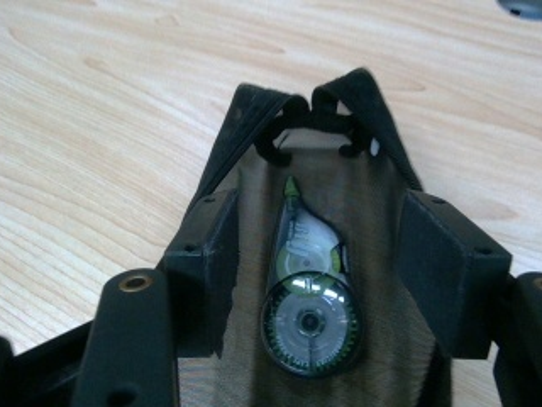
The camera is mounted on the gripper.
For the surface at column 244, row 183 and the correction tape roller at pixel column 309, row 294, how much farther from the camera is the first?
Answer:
5.1 cm
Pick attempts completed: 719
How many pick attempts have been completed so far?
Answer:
So far, 719 pick attempts have been completed.
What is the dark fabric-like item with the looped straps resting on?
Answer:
It is resting on a light wood-grain surface.
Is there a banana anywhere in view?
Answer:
No, there is no banana in view.
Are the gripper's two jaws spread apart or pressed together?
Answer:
The two jaws are spread apart.
